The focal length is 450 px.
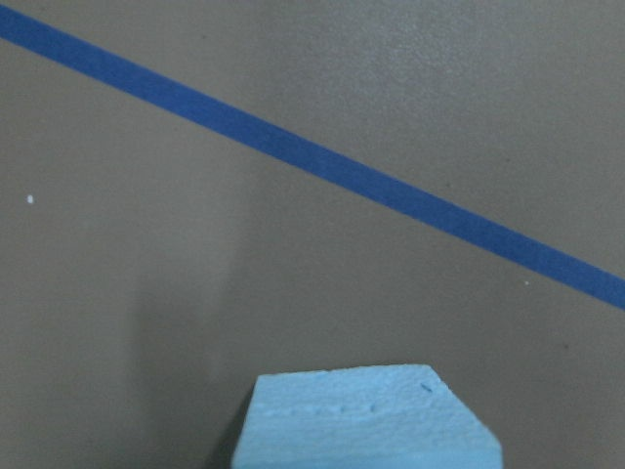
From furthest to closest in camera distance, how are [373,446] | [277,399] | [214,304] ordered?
[214,304]
[277,399]
[373,446]

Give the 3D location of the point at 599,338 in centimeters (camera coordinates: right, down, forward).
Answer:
(10.2, 3.7, 15.9)

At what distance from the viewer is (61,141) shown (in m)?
0.15

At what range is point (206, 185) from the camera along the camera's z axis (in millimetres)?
150

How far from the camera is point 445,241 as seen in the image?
0.15 metres

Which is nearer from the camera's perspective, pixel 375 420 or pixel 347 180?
pixel 375 420

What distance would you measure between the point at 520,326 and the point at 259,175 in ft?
0.34

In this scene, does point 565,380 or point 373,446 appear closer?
point 373,446

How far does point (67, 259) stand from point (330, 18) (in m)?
0.12

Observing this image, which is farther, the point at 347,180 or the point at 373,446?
the point at 347,180

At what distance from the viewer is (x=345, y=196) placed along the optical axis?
0.15m

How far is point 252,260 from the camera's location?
0.497ft

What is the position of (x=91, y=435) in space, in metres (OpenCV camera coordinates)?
(-0.074, 0.067, 0.149)

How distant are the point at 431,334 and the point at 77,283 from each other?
0.12m

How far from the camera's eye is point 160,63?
0.15 metres

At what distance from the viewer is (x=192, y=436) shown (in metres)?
0.15

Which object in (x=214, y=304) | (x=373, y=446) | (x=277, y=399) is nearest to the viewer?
(x=373, y=446)

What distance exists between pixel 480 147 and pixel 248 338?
10.3 centimetres

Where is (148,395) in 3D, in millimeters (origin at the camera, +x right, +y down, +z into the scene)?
(-55, 54, 150)

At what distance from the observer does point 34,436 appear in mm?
148

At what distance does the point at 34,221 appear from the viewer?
14.7cm

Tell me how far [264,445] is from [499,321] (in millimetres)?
95

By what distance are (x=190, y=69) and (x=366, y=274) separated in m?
0.09
